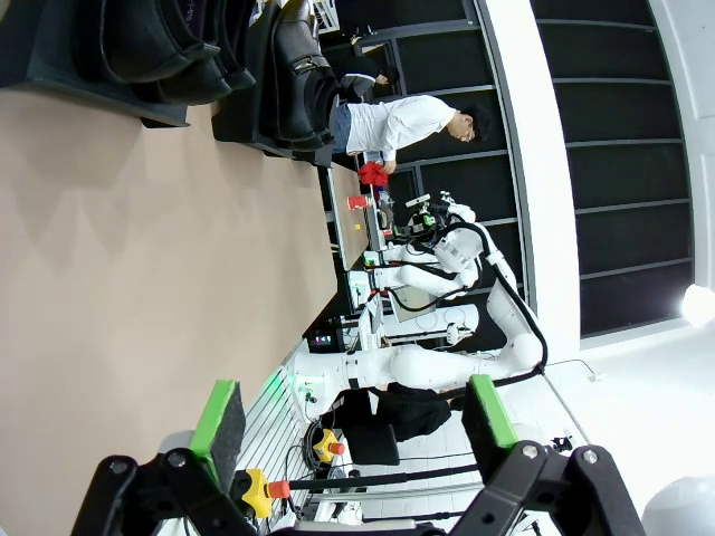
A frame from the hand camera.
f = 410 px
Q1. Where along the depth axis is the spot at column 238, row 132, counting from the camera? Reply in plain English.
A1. Measured from the camera, the spot at column 238, row 132 is 0.565 m away.

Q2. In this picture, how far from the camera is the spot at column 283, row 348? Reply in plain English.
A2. In this image, the depth of the spot at column 283, row 348 is roughly 0.743 m.

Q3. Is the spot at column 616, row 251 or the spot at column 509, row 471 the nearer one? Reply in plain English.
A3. Of the spot at column 616, row 251 and the spot at column 509, row 471, nearest the camera position is the spot at column 509, row 471.

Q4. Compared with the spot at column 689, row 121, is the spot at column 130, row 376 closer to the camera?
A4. Yes.

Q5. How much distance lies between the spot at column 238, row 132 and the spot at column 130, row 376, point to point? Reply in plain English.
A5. The vector from the spot at column 238, row 132 to the spot at column 130, row 376 has a length of 0.390 m.

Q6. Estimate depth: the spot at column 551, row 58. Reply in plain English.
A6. From the viewpoint of this photo, the spot at column 551, row 58 is 3.968 m away.

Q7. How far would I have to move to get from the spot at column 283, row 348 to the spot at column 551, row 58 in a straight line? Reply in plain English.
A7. A straight line from the spot at column 283, row 348 to the spot at column 551, row 58 would be 4.875 m long.

